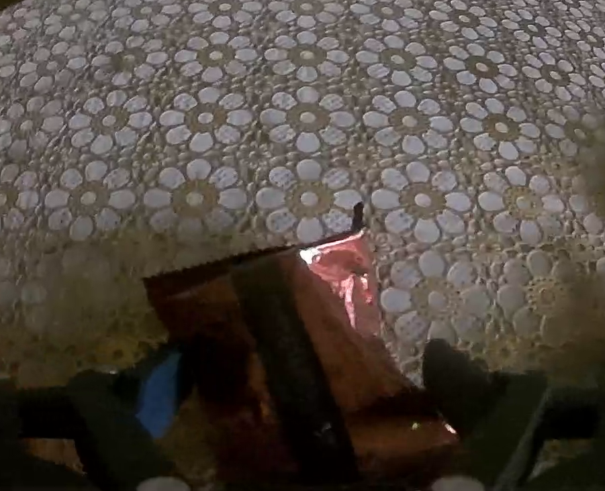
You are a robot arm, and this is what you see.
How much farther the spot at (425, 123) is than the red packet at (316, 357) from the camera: 108 millimetres.
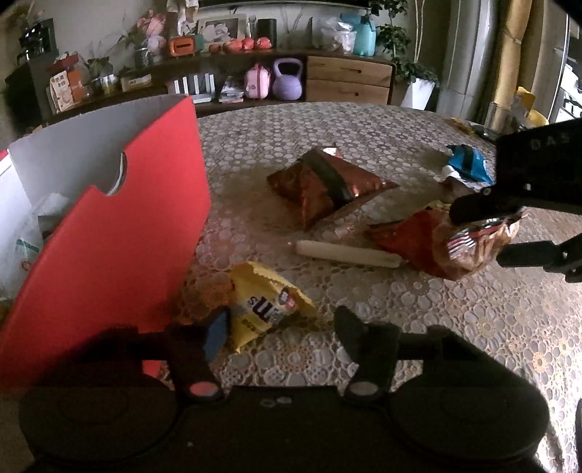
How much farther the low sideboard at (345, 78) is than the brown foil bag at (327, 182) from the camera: 1097 millimetres.
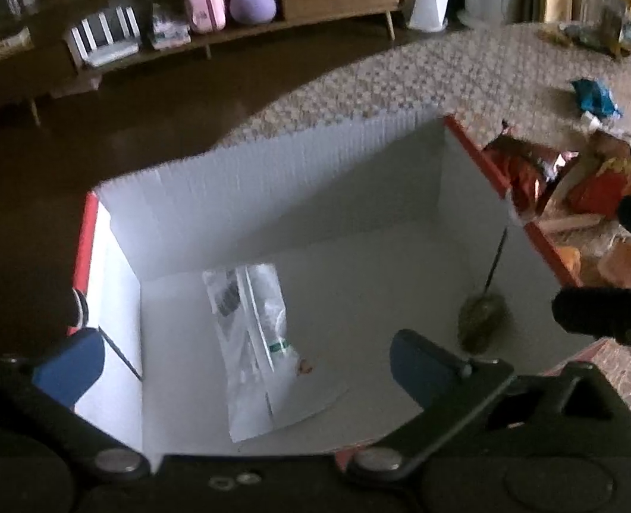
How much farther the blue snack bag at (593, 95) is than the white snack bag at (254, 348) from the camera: 195 millimetres.
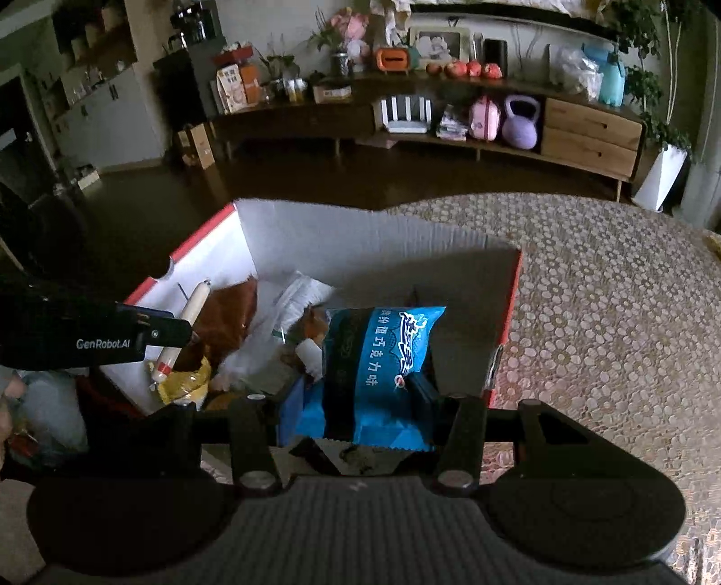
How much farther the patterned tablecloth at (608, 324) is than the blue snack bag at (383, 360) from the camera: 157 millimetres.
